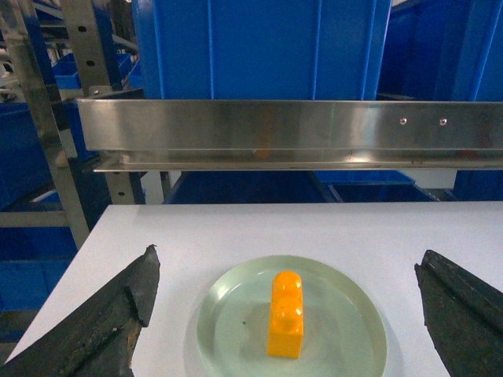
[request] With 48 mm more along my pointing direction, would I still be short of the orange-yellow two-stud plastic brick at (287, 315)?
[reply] Yes
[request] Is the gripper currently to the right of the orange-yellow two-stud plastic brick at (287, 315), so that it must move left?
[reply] No
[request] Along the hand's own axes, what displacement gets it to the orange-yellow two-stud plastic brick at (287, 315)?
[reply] Right: 19 mm, then down: 161 mm, then forward: 110 mm
